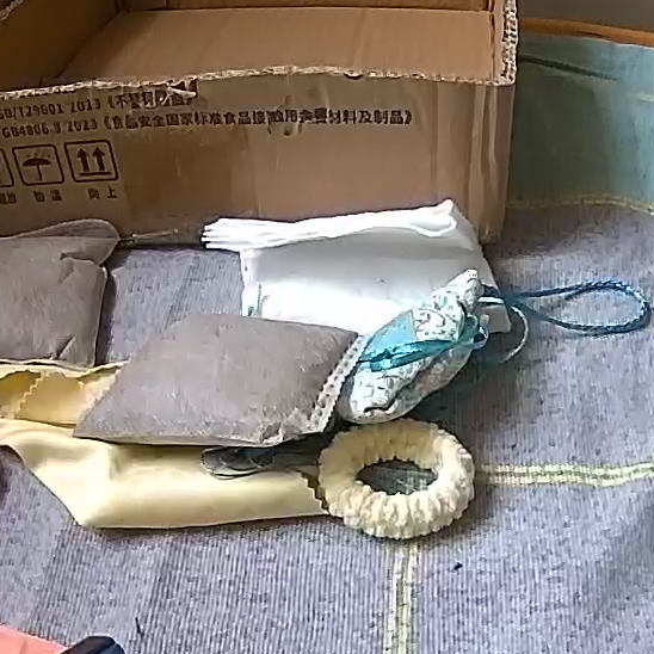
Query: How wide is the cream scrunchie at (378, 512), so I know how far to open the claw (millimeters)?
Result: 46 millimetres.
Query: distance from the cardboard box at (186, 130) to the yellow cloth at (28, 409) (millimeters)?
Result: 121 millimetres.
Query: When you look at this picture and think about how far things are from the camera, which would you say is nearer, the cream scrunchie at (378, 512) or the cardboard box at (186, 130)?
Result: The cream scrunchie.
